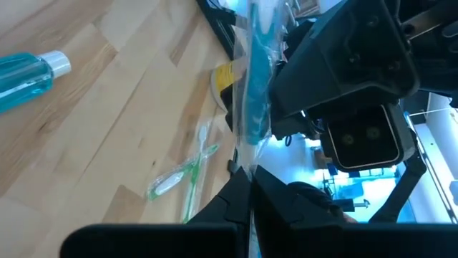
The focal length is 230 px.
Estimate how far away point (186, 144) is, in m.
0.395
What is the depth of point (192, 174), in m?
0.387
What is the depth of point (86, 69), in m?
0.262
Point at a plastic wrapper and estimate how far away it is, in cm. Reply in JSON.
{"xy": [265, 22], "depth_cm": 10.3}
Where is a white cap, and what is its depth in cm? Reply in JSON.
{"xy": [54, 57], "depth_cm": 21.4}
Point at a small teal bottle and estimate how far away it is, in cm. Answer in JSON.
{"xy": [29, 71], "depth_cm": 19.5}
